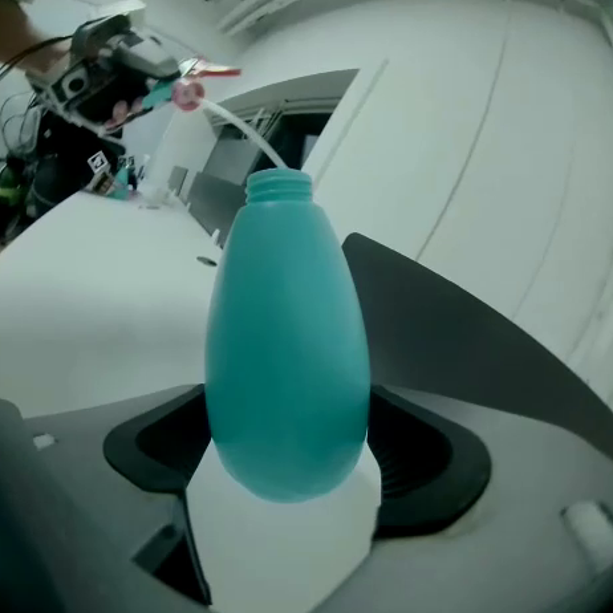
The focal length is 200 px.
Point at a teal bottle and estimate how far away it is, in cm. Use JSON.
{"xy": [285, 345], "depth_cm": 7.2}
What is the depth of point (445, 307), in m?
0.241
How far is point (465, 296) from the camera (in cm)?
22.5
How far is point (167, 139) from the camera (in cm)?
176.4
